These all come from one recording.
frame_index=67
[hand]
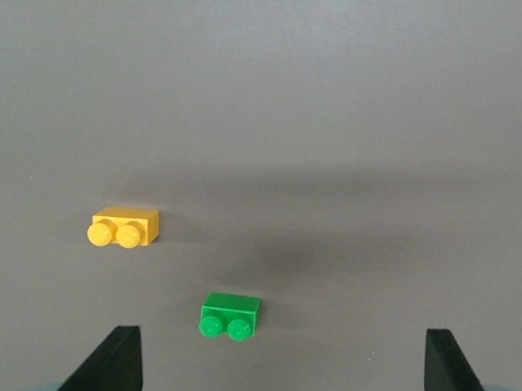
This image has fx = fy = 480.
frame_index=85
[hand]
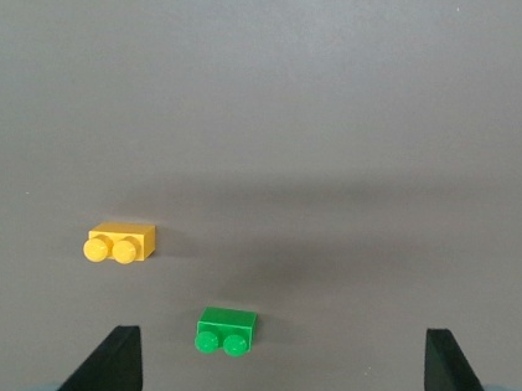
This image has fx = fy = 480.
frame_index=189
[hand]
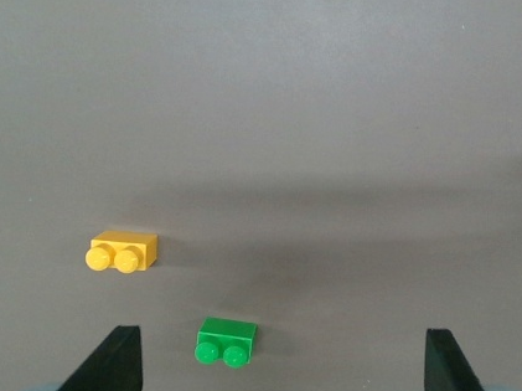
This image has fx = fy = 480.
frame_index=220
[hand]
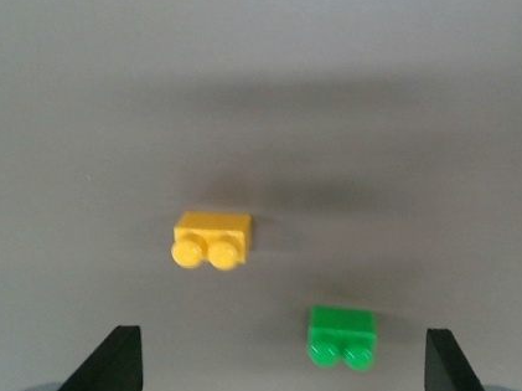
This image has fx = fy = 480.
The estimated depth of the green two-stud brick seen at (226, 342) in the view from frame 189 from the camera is 54.4 cm.
